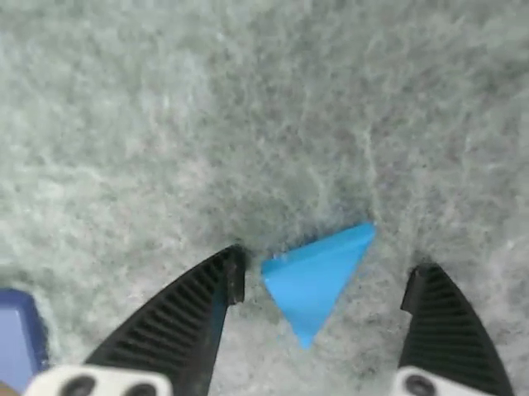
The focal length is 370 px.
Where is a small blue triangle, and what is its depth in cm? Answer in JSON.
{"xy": [316, 274], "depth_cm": 11.1}
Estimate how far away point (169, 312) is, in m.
0.094
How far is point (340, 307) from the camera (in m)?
0.125
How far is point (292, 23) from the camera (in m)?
0.090
